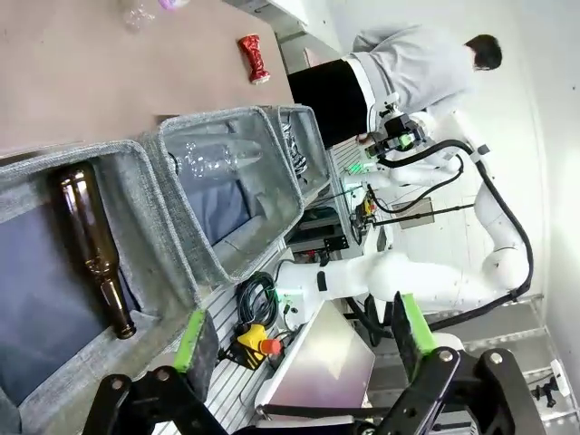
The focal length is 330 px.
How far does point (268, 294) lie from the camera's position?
89.1 centimetres

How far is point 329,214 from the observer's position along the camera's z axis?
2293mm

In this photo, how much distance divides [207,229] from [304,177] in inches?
18.76

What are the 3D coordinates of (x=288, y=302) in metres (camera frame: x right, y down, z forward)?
(-0.005, 0.231, 0.931)

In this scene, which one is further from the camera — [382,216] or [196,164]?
[382,216]

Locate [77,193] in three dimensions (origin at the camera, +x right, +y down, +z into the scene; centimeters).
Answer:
(-21.0, -2.8, 27.6)

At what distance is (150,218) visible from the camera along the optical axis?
13.72 inches

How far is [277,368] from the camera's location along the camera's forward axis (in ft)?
2.843

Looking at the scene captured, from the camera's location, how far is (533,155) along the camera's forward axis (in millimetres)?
2493

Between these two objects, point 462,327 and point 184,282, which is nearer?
point 184,282

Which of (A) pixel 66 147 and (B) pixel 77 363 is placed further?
(A) pixel 66 147

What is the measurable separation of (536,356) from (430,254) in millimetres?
1619

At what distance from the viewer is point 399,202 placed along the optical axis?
247.0 centimetres

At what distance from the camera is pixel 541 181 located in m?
2.526

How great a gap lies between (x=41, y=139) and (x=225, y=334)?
0.589m

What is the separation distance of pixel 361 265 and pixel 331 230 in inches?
51.11

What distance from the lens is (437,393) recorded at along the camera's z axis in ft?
0.249
